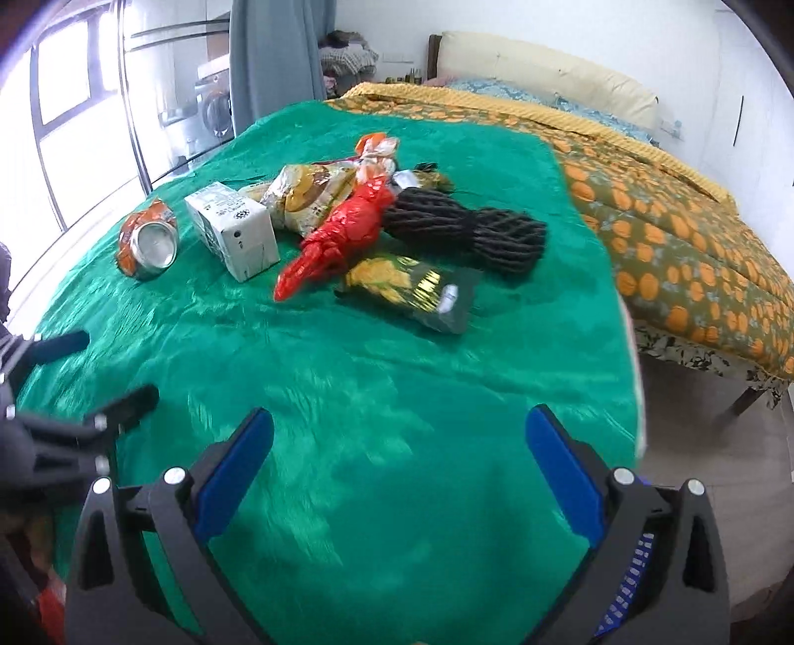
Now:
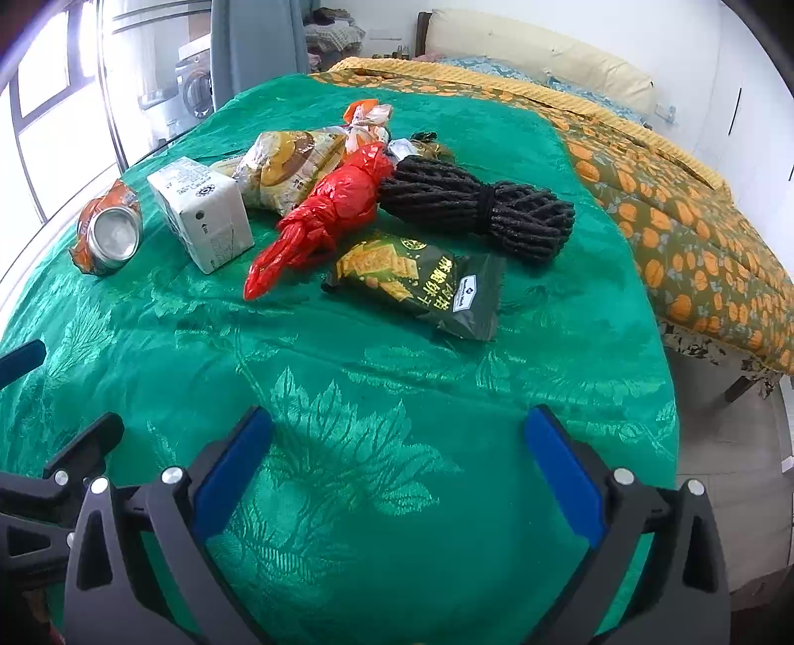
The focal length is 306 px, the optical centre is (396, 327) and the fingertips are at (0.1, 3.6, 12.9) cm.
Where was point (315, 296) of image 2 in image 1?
[329, 300]
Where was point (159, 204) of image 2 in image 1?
[195, 221]
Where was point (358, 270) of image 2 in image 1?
[362, 280]
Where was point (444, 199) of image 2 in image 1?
[434, 224]
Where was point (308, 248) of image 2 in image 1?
[324, 263]
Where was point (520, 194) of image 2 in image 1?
[499, 217]
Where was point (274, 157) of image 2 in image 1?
[296, 187]
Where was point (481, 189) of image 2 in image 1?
[465, 214]
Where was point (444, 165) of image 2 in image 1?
[436, 195]
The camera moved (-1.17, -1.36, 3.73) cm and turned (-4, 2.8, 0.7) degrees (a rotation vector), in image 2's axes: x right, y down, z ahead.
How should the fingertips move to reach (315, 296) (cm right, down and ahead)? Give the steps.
Match in image 1: (329, 300)
Lens distortion: small
Without the rotation = (329, 300) rotated by (4, -2.8, -0.7) degrees = (312, 279)
Disparity in y = 279 - 296 = -17 px
Pixels from centre = 279 - 327 = -48 px
Depth = (focal length * move down - pixels from centre * move ahead) / disparity = (306 * (-1.36) - (-48) * 3.73) / (-17) = (-416.16 - (-179.04)) / (-17) = -237.12 / (-17) = 13.9 cm
Right of the camera = (x - centre x) * depth / focal length = (315 - 396) * 13.9 / 306 = -3.7 cm
Down from the camera = (y - centre y) * depth / focal length = (296 - 327) * 13.9 / 306 = -1.4 cm
From the fingertips = (right, down, depth) - fingertips = (-3.7, -1.4, 13.9) - (0.1, 3.6, 12.9) = (-3.8, -5.0, 1.0) cm
Between the fingers? no
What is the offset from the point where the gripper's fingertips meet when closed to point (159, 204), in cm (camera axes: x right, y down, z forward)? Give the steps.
Match in image 1: (195, 221)
Lens distortion: too large to triangulate
Depth by eye ≈ 16.6 cm
Right of the camera ≈ -18.1 cm
Down from the camera ≈ -9.4 cm
From the fingertips = (right, down, depth) - fingertips = (-18.1, -9.4, 16.6) - (0.1, 3.6, 12.9) = (-18.2, -13.0, 3.7) cm
Between the fingers? no
